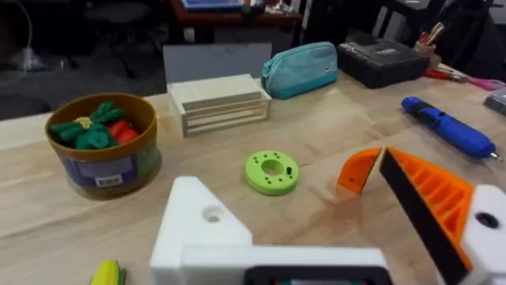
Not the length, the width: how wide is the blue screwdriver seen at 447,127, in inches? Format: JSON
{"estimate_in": 1.9}
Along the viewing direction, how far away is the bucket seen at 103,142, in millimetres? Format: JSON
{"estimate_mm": 372}
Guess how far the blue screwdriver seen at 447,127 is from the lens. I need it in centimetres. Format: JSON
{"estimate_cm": 59.4}
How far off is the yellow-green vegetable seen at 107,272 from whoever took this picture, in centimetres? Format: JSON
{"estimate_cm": 30.9}
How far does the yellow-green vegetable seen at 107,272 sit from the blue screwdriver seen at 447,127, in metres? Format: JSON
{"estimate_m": 0.651}
